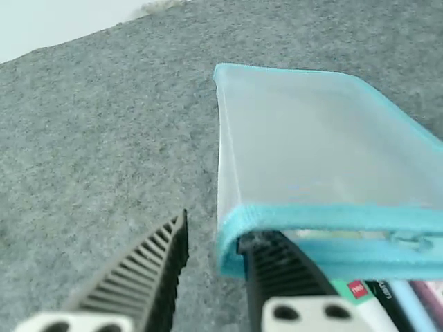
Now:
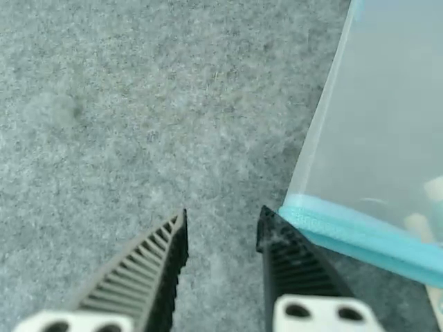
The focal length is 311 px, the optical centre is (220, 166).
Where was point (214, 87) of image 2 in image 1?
[123, 188]
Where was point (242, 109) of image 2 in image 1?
[147, 201]
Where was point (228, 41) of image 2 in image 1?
[132, 151]
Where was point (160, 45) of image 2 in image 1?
[76, 164]
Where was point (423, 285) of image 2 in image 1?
hidden
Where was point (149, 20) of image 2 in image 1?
[66, 148]
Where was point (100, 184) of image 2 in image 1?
[22, 294]
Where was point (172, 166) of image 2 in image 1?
[89, 262]
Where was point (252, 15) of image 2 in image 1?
[149, 130]
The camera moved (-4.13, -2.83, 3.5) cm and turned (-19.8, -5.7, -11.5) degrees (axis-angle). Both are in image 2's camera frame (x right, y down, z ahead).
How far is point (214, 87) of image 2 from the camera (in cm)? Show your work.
Same point in image 1: (123, 188)
Lens distortion: small
Without the rotation = (123, 188) rotated by (19.8, 5.7, 11.5) degrees = (161, 62)
Shift in x = 161 − 214 = -53 px
Pixels from centre = 161 − 220 = -59 px
Depth = (focal length × move right − pixels from centre × move ahead) ÷ shift = (311 × (-4.13) − (-59) × 3.5) ÷ (-53) = (-1284.43 − (-206.5)) ÷ (-53) = -1077.93 ÷ (-53) = 20.3 cm
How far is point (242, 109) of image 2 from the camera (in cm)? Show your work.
Same point in image 1: (147, 201)
Lens distortion: small
Without the rotation = (147, 201) rotated by (19.8, 5.7, 11.5) degrees = (183, 80)
Shift in x = 183 − 242 = -59 px
Pixels from centre = 183 − 220 = -37 px
Depth = (focal length × move right − pixels from centre × move ahead) ÷ shift = (311 × (-4.13) − (-37) × 3.5) ÷ (-59) = (-1284.43 − (-129.5)) ÷ (-59) = -1154.93 ÷ (-59) = 19.6 cm
